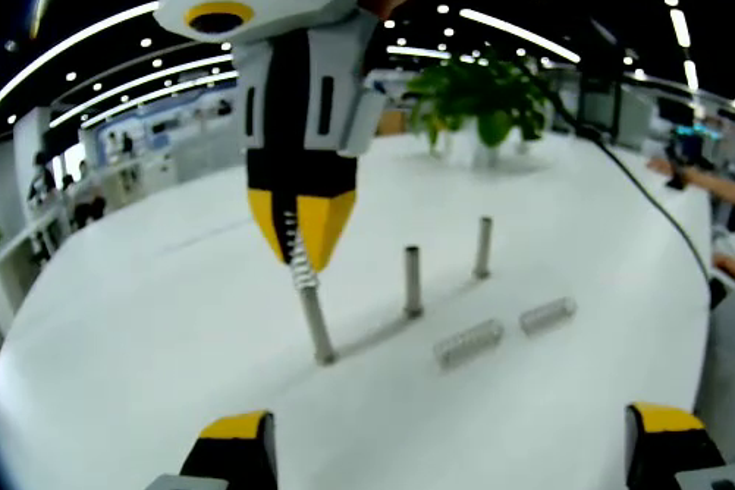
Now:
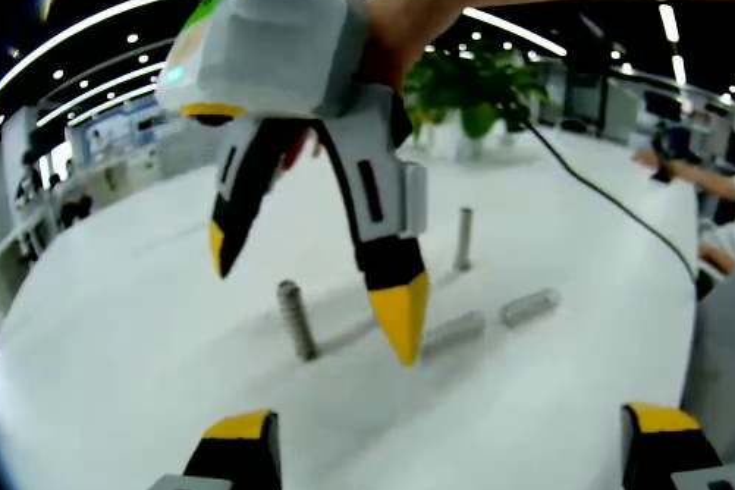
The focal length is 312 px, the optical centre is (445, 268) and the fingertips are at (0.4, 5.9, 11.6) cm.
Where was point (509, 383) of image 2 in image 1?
[526, 391]
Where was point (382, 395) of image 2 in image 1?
[397, 401]
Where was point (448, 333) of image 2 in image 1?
[467, 340]
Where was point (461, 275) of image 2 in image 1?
[480, 282]
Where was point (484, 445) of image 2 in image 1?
[499, 451]
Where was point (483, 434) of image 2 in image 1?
[498, 441]
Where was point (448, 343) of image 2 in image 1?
[467, 350]
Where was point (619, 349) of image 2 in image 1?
[633, 358]
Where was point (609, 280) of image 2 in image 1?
[623, 288]
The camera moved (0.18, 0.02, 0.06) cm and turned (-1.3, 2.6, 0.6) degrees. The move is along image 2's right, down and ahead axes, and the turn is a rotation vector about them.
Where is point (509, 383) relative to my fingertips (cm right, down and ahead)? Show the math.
Same point in image 1: (526, 391)
Lens distortion: small
Without the rotation = (526, 391) rotated by (1.3, -2.6, -0.6) degrees = (512, 381)
Parallax in x = 512 - 509 = 3 px, too small to triangulate
Depth by eye ≈ 18.4 cm
Right of the camera ≈ 4.1 cm
Down from the camera ≈ 7.2 cm
From the fingertips = (right, down, depth) - fingertips = (4.1, 7.2, 18.4) - (0.4, 5.9, 11.6) = (3.7, 1.3, 6.8) cm
If I closed now, would that point be between the fingertips? no
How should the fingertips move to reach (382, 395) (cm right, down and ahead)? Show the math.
Same point in image 1: (397, 401)
Lens distortion: small
Without the rotation = (397, 401) rotated by (1.3, -2.6, -0.6) degrees = (384, 394)
Parallax in x = 384 - 382 = 2 px, too small to triangulate
Depth by eye ≈ 17.3 cm
Right of the camera ≈ -3.8 cm
Down from the camera ≈ 7.6 cm
From the fingertips = (right, down, depth) - fingertips = (-3.8, 7.6, 17.3) - (0.4, 5.9, 11.6) = (-4.2, 1.7, 5.7) cm
If I closed now, would that point be between the fingertips? no
